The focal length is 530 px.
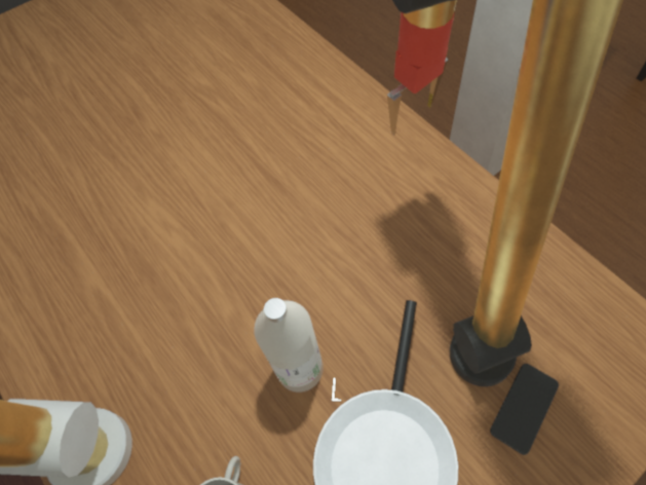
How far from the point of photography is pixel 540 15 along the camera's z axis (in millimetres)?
427

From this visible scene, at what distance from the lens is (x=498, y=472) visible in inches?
35.97

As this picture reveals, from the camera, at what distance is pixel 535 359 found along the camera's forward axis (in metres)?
0.998

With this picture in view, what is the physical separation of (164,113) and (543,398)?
1095 mm

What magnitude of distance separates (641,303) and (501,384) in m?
0.340

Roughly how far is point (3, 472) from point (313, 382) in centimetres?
48.5

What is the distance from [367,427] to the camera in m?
0.964

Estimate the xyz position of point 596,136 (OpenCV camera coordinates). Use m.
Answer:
(1.204, -0.467, 2.249)

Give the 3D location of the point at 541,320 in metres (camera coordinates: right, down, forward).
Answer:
(0.434, 0.154, 1.033)

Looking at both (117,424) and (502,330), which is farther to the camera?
(117,424)

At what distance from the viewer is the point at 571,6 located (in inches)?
15.75

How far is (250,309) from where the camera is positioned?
109.6 cm

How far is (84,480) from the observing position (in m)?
0.936

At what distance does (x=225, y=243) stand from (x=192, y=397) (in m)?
0.327

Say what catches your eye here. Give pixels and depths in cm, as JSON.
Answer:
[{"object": "pan", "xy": [386, 456], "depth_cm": 93.8}, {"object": "bottle", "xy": [290, 344], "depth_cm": 79.6}, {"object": "phone", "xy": [524, 409], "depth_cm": 95.0}]

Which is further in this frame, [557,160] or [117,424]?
[117,424]

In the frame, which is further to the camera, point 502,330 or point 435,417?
point 435,417

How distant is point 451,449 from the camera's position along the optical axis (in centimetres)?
90.0
